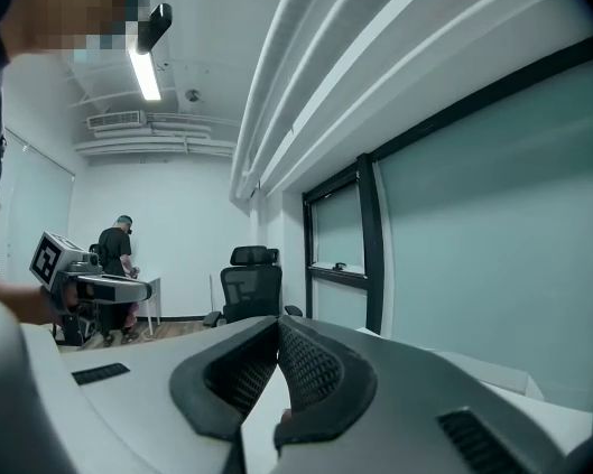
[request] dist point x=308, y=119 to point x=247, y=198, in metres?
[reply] About 2.066 m, straight-line.
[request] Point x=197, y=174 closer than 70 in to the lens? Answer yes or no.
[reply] No
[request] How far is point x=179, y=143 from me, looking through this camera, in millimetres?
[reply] Roughly 2057 mm.
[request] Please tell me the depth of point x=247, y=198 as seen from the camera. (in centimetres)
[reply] Roughly 287.5 cm.
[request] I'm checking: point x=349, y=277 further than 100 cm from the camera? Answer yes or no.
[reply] Yes
